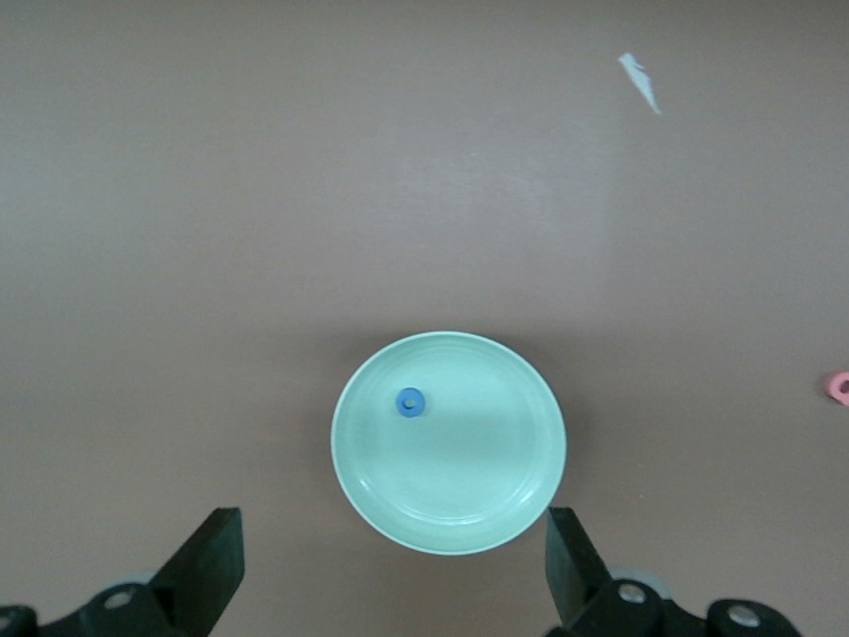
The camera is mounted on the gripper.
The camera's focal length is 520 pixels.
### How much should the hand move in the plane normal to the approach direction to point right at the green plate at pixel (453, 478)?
Right: 0.032 meters / down: 0.100 meters.

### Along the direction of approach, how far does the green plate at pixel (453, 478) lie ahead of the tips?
Around 0.285 meters.

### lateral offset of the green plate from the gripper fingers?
Right: 0.032 meters.

